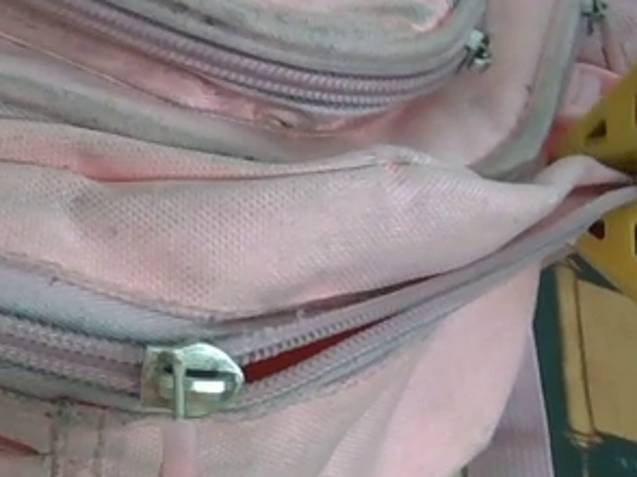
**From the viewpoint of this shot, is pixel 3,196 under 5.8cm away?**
No

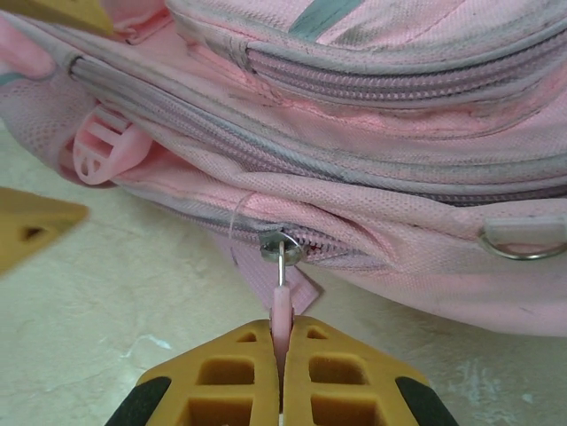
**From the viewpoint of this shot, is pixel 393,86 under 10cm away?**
Yes

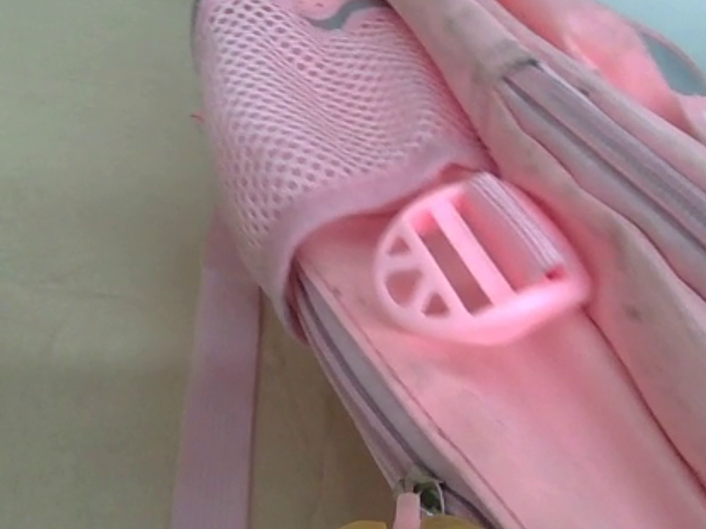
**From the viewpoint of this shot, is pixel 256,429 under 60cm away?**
Yes

